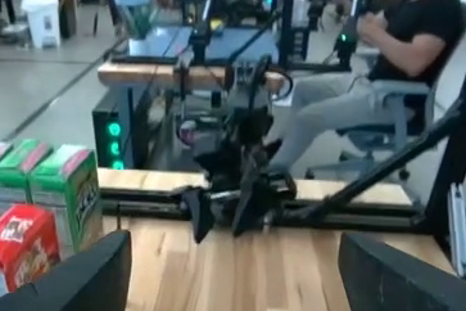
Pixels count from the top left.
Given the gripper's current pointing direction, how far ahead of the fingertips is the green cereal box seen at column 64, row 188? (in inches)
It's 10.8 in.
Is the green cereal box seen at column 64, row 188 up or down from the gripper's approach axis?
Go down.
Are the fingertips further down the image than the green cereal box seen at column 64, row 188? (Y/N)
Y.
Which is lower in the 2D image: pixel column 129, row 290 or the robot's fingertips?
In the 2D image, pixel column 129, row 290 appears lower than the robot's fingertips.
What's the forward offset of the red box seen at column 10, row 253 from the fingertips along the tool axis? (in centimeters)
16.6 cm more.
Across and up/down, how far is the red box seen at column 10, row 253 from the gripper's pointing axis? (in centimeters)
The gripper should go 15.0 cm to the left and 9.8 cm down.
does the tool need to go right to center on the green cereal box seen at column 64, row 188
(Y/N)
N
